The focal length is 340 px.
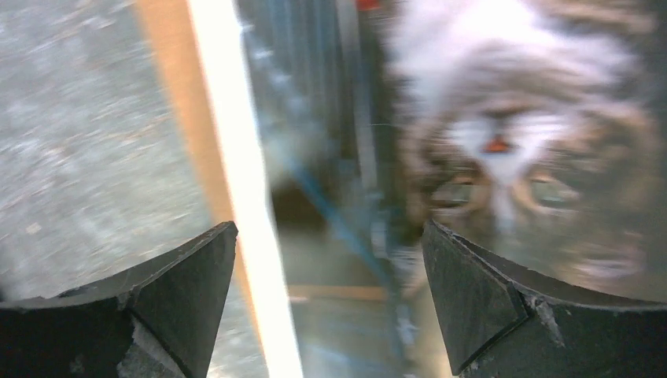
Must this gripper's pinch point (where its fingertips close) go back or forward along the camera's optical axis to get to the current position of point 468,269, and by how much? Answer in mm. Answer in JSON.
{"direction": "back", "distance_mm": 50}

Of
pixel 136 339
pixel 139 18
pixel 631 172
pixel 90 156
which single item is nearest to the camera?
pixel 136 339

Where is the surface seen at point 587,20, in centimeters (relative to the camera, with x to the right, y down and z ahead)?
(9.3, -6.2, 12.2)

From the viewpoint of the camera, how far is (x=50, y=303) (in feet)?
0.201

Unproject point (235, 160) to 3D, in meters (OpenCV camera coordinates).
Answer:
(-0.046, -0.014, 0.163)

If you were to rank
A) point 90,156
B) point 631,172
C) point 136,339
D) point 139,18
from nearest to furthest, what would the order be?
point 136,339 < point 631,172 < point 139,18 < point 90,156

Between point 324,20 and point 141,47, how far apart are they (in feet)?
0.289

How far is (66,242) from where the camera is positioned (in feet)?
0.654

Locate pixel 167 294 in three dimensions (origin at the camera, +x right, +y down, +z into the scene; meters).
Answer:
(-0.042, 0.027, 0.088)

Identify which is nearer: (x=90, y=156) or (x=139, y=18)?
(x=139, y=18)

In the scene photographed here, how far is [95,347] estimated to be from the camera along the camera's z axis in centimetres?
6.1

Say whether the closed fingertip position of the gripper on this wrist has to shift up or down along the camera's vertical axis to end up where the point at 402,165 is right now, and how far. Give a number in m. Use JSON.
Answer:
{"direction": "up", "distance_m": 0.027}

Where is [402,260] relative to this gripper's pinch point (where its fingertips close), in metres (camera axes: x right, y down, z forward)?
(0.035, 0.016, 0.010)

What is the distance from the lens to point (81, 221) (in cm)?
19.3

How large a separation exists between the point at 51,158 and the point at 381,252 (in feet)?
0.607

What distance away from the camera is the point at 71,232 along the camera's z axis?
7.72 inches

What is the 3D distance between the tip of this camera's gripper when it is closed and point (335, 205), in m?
0.014

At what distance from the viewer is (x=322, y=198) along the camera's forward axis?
0.159 m

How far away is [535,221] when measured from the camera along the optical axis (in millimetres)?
144

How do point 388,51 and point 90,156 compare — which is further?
point 90,156

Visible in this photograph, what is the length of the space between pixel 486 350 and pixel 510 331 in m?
0.015

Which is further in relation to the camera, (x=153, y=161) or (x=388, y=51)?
(x=153, y=161)

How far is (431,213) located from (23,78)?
0.216m

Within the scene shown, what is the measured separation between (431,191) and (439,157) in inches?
0.61

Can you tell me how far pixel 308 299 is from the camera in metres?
0.176

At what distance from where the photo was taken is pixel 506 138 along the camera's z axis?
13.7 centimetres

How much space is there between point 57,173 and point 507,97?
0.229 meters
